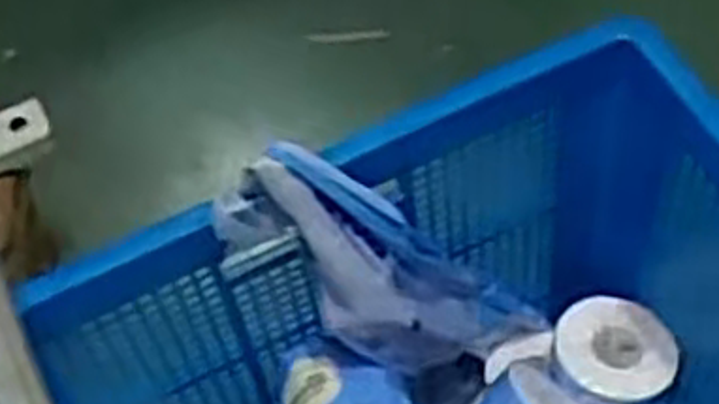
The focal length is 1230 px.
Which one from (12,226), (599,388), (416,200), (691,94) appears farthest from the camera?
(12,226)

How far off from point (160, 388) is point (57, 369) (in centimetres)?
10.8

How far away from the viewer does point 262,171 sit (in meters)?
0.809

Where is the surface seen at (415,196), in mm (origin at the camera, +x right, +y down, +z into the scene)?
(42, -5, 936)

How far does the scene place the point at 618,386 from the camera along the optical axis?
1.039 metres

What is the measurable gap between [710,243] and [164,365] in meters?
0.446

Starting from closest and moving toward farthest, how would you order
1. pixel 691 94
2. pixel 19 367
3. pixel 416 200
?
pixel 19 367 < pixel 691 94 < pixel 416 200

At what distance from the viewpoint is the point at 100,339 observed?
2.884ft

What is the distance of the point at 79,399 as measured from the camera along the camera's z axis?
93.3cm

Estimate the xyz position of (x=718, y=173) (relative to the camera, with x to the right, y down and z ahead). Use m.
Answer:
(0.253, -0.020, 0.860)

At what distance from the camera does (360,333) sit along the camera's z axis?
923mm

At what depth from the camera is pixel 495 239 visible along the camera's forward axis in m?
1.025

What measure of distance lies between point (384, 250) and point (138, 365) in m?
0.210

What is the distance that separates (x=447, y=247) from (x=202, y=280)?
22.5cm

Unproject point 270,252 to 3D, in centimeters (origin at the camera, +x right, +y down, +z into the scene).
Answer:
(-6.3, 3.6, 87.2)

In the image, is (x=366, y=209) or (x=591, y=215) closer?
(x=366, y=209)

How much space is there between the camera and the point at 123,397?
3.137 feet

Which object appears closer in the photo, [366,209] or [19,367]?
[19,367]

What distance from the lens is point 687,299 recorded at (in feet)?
3.598

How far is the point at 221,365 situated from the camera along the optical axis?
0.993 m

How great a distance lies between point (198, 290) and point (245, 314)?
0.210ft

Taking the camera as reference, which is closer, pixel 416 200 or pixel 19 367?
pixel 19 367
